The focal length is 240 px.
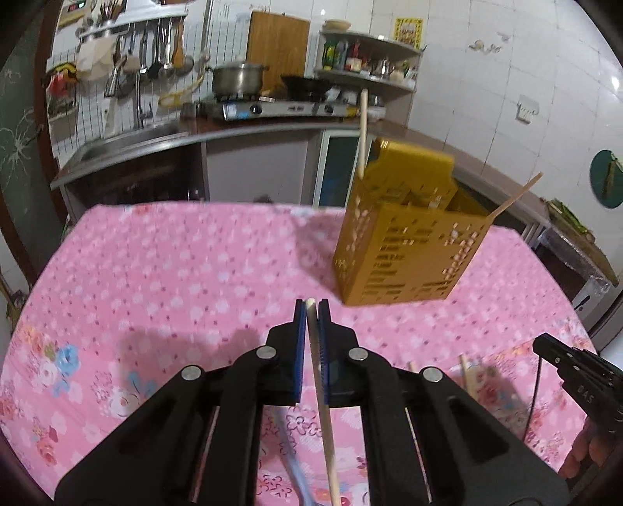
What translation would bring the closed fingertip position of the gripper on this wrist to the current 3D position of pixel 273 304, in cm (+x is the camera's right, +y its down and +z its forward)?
(-3.9, 2.5, 11.7)

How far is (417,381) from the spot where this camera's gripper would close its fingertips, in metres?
0.076

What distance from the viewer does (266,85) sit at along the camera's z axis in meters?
1.233

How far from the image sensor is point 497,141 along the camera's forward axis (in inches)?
42.44

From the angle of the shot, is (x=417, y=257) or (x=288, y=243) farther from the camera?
(x=288, y=243)

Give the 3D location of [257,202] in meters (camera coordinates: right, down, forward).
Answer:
(-0.267, -0.231, 1.179)

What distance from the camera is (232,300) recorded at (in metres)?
0.243

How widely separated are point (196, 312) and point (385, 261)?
196mm

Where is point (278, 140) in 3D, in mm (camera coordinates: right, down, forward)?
(-149, -499, 1037)

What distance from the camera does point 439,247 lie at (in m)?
0.220

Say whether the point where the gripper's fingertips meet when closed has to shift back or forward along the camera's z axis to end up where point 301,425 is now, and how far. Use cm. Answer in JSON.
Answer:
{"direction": "forward", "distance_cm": 2.5}

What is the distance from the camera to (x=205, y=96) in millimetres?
1076

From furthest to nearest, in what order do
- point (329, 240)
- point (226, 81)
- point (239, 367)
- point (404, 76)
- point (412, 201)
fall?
point (404, 76) → point (226, 81) → point (329, 240) → point (412, 201) → point (239, 367)

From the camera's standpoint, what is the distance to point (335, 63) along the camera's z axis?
133.0cm

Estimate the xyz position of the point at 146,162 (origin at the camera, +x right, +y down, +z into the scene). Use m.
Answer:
(-0.625, -0.325, 0.715)

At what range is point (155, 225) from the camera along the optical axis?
0.317 meters

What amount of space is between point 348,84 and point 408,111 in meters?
0.498

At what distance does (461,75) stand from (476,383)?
69.40 inches

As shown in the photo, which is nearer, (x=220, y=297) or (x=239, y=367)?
(x=239, y=367)

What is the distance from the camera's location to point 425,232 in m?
0.205

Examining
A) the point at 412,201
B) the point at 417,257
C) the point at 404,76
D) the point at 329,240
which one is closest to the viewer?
the point at 417,257

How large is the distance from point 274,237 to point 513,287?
428 mm

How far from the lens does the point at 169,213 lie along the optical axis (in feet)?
1.133

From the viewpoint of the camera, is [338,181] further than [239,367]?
Yes

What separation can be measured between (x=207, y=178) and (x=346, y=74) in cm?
119.5

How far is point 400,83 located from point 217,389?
182.9 cm

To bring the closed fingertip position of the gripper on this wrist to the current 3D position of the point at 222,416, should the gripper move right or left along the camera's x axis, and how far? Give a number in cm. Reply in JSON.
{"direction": "left", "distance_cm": 2.1}
